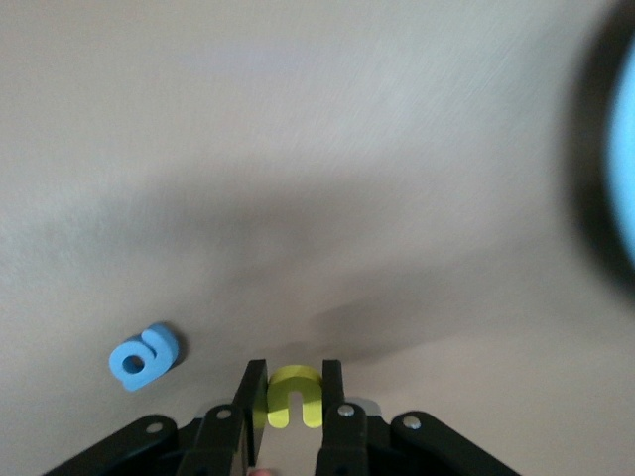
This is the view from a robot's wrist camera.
For this image, determine the depth of point (380,397). In inches, please. Leave out the unit. 7.6
Point (239,188) from point (568,79), distance? In inches, please. Leave out the unit. 5.8
Tell me the distance from the viewpoint to point (81,278). In inches, please. Leave out the unit. 7.2
how far point (83,326) from point (617,103)
In inches, please. Leave out the unit. 9.9
Which one is deeper in the image, point (83,326) or point (617,103)? point (83,326)
Is the separation between point (568,79) and the camera under 2.7 inches? (Y/N) N
Give me the depth of point (153,231). In inches, please. Leave out the unit. 7.0
How far is point (239,188) from where the picture was taken? In inches, please. Leave out the unit. 6.8
